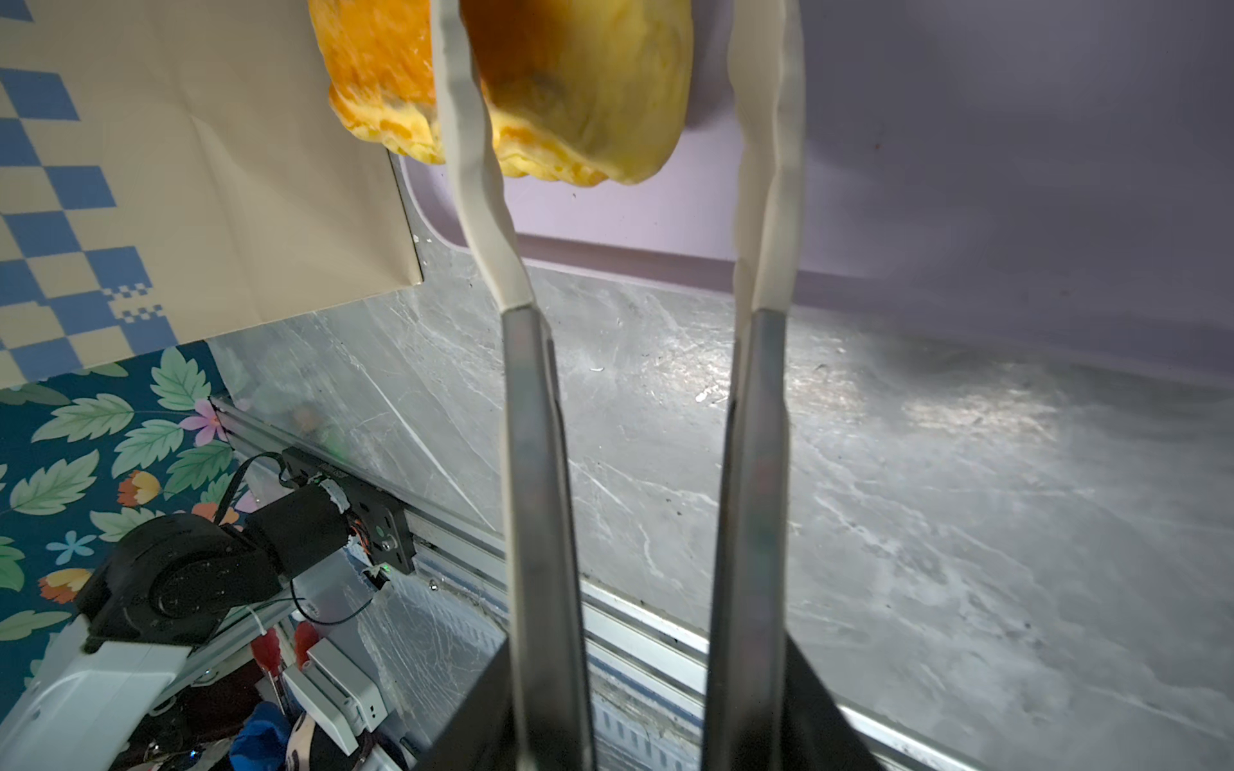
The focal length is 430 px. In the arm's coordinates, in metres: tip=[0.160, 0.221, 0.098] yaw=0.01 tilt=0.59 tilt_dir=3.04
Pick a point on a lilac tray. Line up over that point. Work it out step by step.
Lilac tray: at (1022, 140)
Where the gripper would land: (769, 435)
Gap right in the picture ~ 0.049 m
Gap up in the picture ~ 0.091 m
Picture right, in the arm's axes = (cos(yaw), sin(yaw)) = (cos(0.01), sin(0.01)) = (1.000, 0.010)
Picture up, in the arm's axes = (-sin(yaw), cos(yaw)) = (-0.010, 1.000)
Move = gap right * picture right + gap up * picture up = 0.049 * (1.000, 0.010) + 0.091 * (-0.010, 1.000) = (0.048, 0.091) m
Goal = tip + move = (0.160, 0.221) + (0.048, 0.091) = (0.208, 0.312) m
Distance to move = sqrt(0.048**2 + 0.091**2) = 0.103 m
Already lined up (within 0.02 m)? 0.103 >= 0.02, so no
